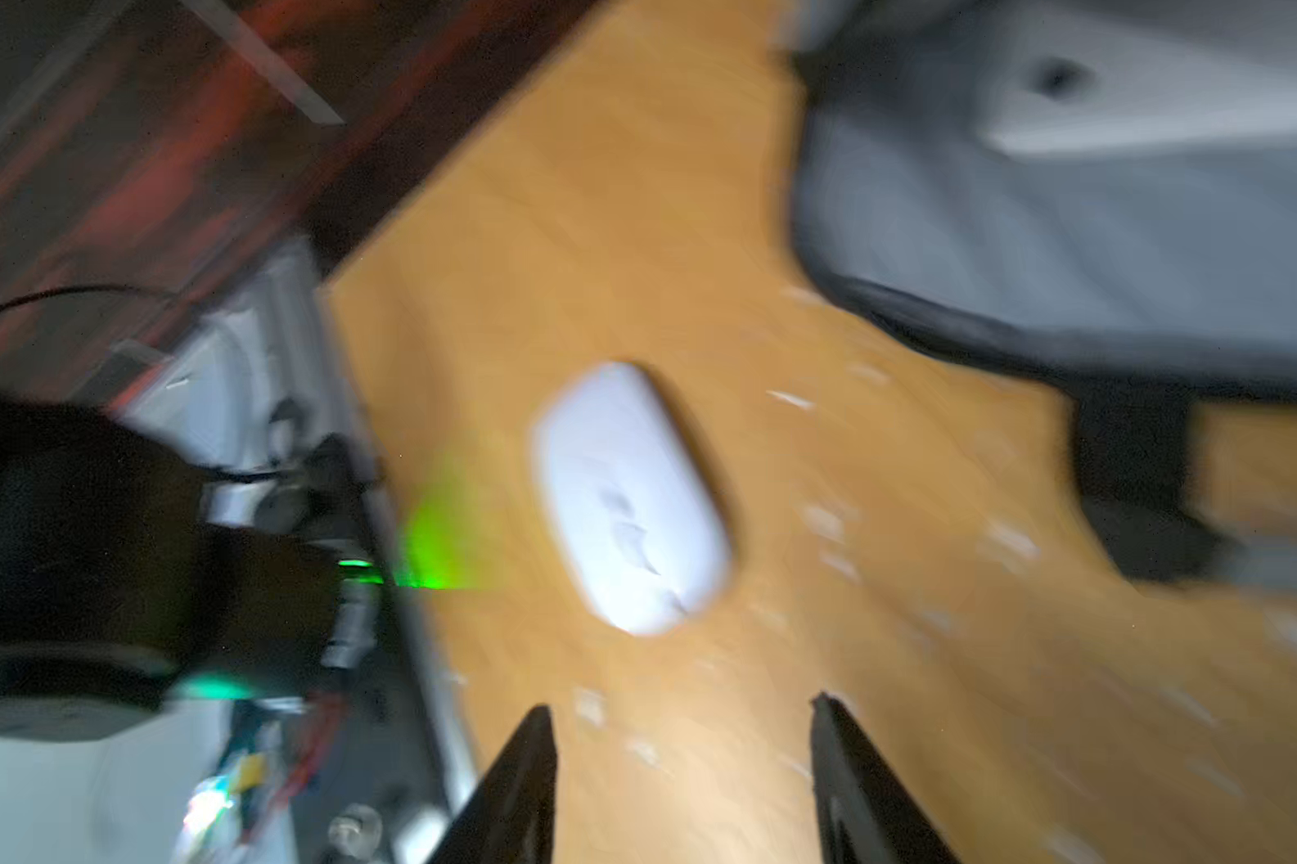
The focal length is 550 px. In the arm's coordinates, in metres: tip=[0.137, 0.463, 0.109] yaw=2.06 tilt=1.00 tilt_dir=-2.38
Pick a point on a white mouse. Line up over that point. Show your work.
White mouse: at (625, 499)
Where the gripper would land: (784, 734)
Error right in the image: about -0.049 m
Error up in the image: about 0.074 m
Image right, in the arm's axes = (cos(yaw), sin(yaw)) = (cos(2.06), sin(2.06)) = (-0.470, 0.883)
Image up, in the arm's axes = (-sin(yaw), cos(yaw)) = (-0.883, -0.470)
Move = error right * image right + error up * image up = -0.049 * (-0.470, 0.883) + 0.074 * (-0.883, -0.470) = (-0.042, -0.078) m
Goal = tip + move = (0.137, 0.463) + (-0.042, -0.078) = (0.095, 0.385) m
Length of the move = sqrt((-0.042)^2 + (-0.078)^2) = 0.089 m
Lined up to begin with (within 0.02 m)? 0.089 >= 0.02, so no
